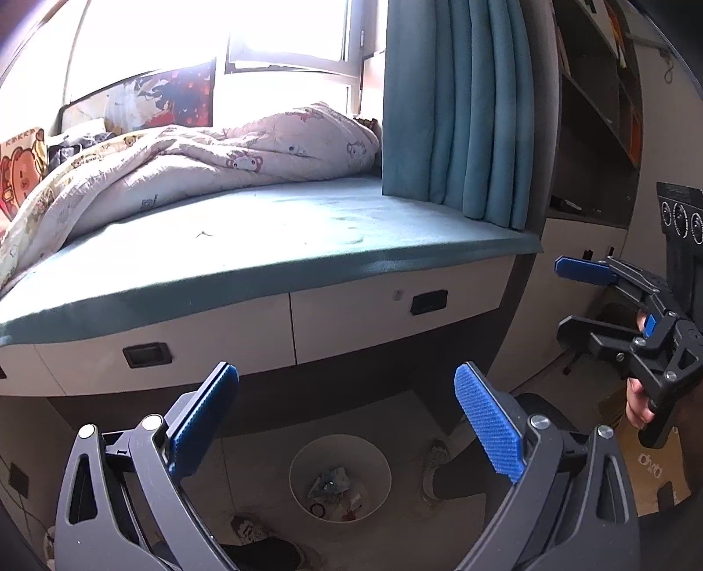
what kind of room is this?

a small bedroom

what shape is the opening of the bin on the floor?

The bin's opening is round.

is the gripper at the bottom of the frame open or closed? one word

open

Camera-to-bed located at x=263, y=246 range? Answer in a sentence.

The camera is separated from the bed located at x=263, y=246 by 0.335 metres.

